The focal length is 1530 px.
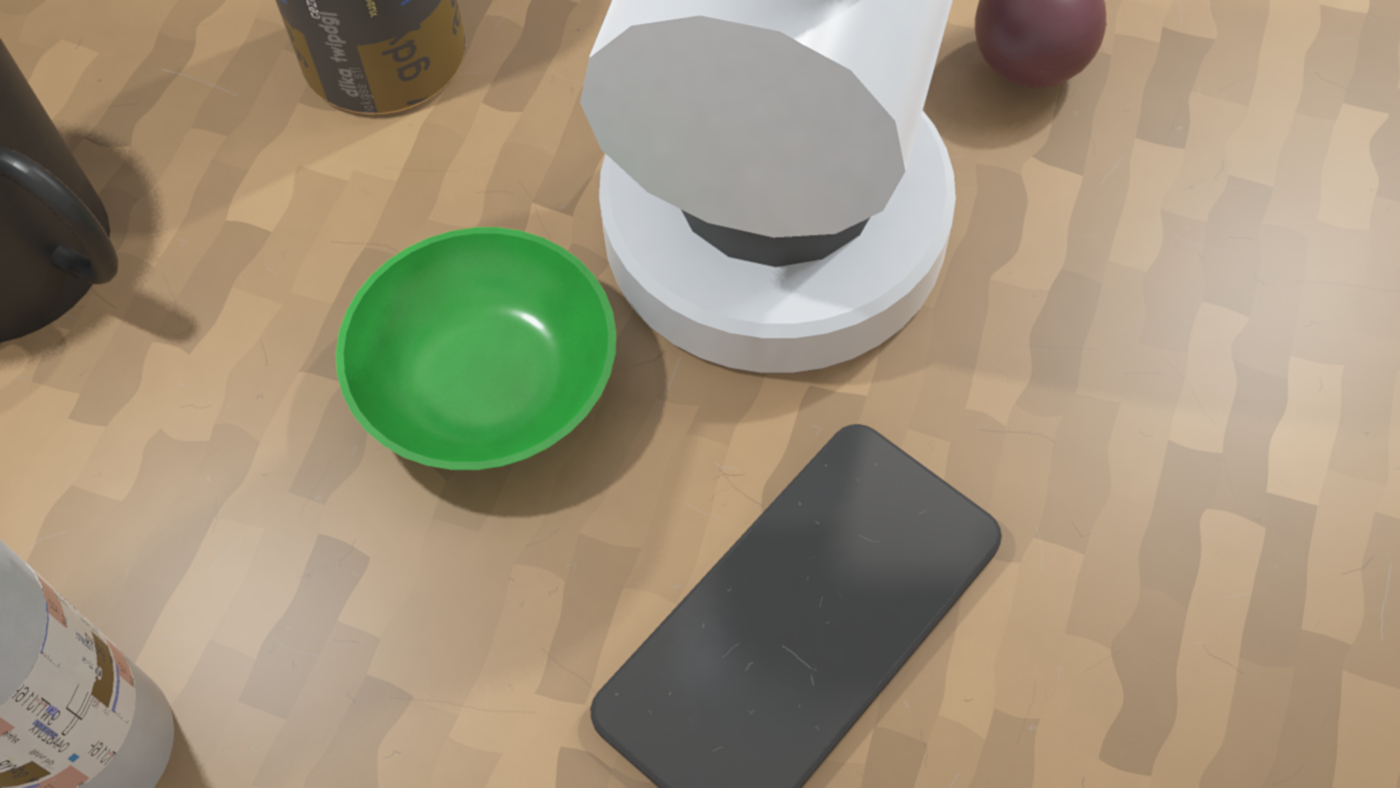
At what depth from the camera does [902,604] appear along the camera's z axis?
0.551 metres

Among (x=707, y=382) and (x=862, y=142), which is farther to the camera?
(x=707, y=382)

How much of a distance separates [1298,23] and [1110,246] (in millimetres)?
155

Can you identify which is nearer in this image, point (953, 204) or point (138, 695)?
point (138, 695)

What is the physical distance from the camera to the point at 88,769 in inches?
19.23

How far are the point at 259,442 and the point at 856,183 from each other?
0.849 feet

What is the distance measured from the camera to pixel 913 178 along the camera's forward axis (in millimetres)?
607

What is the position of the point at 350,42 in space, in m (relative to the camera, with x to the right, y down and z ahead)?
(-0.143, -0.144, 0.625)

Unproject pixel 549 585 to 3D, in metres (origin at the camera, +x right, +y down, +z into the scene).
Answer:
(-0.056, 0.071, 0.566)

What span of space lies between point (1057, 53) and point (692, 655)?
0.293 m

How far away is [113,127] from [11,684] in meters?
0.320

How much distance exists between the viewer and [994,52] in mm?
645

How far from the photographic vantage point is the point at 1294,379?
601 mm

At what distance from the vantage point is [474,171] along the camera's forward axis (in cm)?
65.6

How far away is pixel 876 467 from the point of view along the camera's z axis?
57.7 centimetres

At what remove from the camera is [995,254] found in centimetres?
63.1

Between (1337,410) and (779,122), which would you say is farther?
(1337,410)

